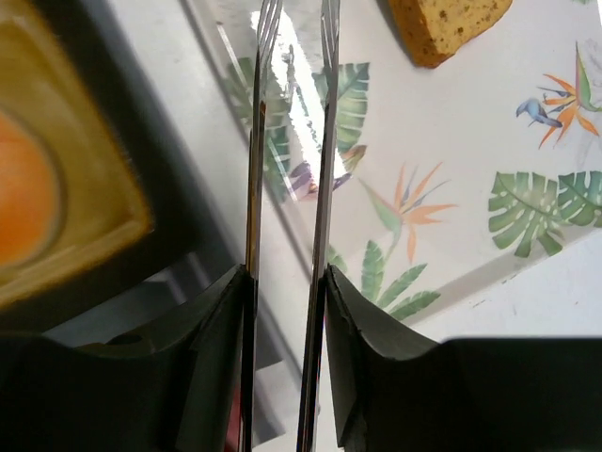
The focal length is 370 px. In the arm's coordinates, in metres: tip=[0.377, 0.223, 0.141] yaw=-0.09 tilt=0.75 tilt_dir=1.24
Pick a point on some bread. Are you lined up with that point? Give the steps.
Bread: at (435, 27)
Spot straight below the gripper: (257, 228)
Error right in the image: about 0.106 m
Error up in the image: about 0.127 m
Image right, in the arm's axes = (cos(yaw), sin(yaw)) = (cos(-0.09), sin(-0.09)) = (0.996, -0.090)
Image up, in the arm's axes = (-sin(yaw), cos(yaw)) = (0.090, 0.996)
Move = error right * image right + error up * image up = 0.106 * (0.996, -0.090) + 0.127 * (0.090, 0.996) = (0.117, 0.117) m
Goal = tip + move = (0.377, 0.223) + (0.117, 0.117) = (0.494, 0.340) m
Distance to move = sqrt(0.117^2 + 0.117^2) = 0.165 m
Lined up (within 0.02 m)? 0.165 >= 0.02, so no
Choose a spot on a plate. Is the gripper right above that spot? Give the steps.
Plate: at (468, 167)
Spot straight below the gripper: (257, 228)
Error right in the image: about 0.162 m
Error up in the image: about 0.044 m
Image right, in the arm's axes = (cos(yaw), sin(yaw)) = (cos(-0.09), sin(-0.09)) = (0.996, -0.090)
Image up, in the arm's axes = (-sin(yaw), cos(yaw)) = (0.090, 0.996)
Move = error right * image right + error up * image up = 0.162 * (0.996, -0.090) + 0.044 * (0.090, 0.996) = (0.165, 0.029) m
Goal = tip + move = (0.377, 0.223) + (0.165, 0.029) = (0.542, 0.252) m
Distance to move = sqrt(0.165^2 + 0.029^2) = 0.168 m
Lined up (within 0.02 m)? 0.168 >= 0.02, so no
